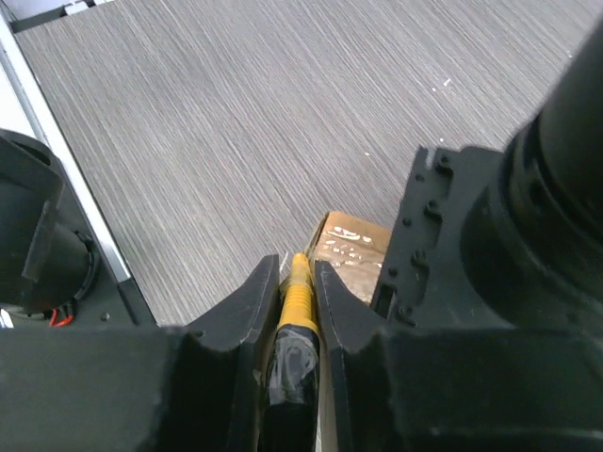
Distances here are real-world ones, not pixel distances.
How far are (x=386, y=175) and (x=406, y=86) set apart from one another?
0.100 meters

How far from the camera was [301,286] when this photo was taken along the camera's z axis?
11.9cm

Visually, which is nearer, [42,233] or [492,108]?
[42,233]

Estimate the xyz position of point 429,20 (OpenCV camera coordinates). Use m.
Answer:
(0.131, -0.214, 0.381)

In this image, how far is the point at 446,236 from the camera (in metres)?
0.128

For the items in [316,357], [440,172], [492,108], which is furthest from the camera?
[492,108]

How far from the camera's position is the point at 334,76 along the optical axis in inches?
13.73

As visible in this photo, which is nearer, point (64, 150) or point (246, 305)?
point (246, 305)

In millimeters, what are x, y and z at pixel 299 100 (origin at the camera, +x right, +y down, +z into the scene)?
(-3, -115, 338)

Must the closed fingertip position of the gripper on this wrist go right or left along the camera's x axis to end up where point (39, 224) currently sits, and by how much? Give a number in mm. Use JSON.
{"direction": "left", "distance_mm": 125}

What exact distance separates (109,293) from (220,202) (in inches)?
4.15

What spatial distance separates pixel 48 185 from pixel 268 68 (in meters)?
0.229

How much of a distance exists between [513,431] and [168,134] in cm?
33.2

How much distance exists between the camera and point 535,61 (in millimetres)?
374

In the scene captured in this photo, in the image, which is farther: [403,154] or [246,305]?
[403,154]

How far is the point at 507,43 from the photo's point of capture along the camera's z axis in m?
0.379

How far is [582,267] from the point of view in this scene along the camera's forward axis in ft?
0.247

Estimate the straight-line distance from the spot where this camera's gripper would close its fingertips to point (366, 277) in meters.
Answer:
0.068

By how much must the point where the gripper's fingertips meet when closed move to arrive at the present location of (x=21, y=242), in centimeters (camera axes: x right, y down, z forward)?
(-12.8, -1.0, 2.0)

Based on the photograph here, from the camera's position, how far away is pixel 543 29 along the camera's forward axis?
1.275ft

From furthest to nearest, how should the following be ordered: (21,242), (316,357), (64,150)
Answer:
1. (64,150)
2. (21,242)
3. (316,357)

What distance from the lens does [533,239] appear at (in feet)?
0.276

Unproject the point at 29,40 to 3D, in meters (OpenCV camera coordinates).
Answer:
(-0.252, -0.170, 0.336)

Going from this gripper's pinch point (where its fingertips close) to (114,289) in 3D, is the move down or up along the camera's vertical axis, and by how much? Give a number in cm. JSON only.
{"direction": "down", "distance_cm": 2.8}

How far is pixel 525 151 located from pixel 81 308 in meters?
0.280

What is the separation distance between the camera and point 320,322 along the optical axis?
0.289ft

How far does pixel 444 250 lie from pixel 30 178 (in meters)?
0.183
